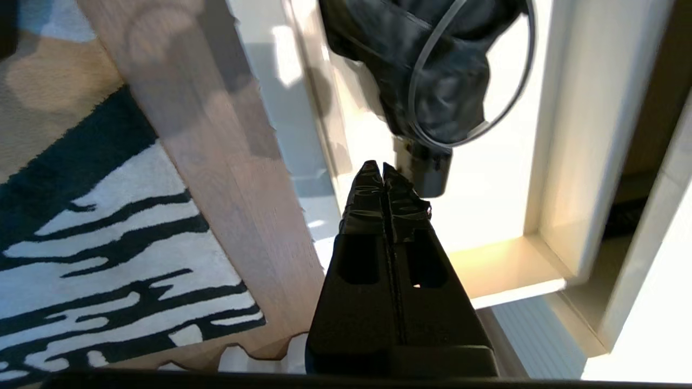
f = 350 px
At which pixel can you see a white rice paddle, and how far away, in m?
I can't tell, because I don't see any white rice paddle.

I need to know which is nearer the camera, the spot at pixel (147, 219) or the spot at pixel (71, 334).
The spot at pixel (147, 219)

